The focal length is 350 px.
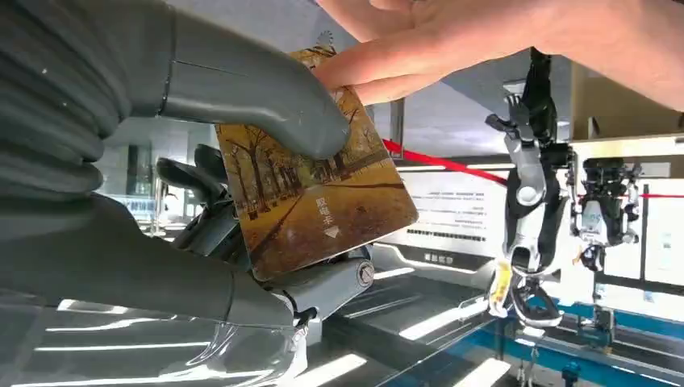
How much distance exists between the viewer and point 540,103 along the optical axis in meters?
1.664

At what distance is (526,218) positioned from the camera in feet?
4.946

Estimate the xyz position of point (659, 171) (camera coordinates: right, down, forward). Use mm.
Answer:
(3164, -246, 3452)

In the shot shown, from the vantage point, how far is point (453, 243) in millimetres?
7554

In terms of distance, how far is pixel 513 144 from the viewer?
1.552m

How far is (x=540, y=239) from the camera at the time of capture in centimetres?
153.9

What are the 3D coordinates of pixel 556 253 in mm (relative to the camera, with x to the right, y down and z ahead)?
(978, 265, 1587)

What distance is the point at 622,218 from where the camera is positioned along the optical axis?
10.874 feet

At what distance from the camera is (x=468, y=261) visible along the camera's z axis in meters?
7.317

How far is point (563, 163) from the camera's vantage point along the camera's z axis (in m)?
1.613

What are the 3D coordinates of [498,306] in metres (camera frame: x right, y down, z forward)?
(0.791, 0.563, 1.760)

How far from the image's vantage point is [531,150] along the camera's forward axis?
4.985ft
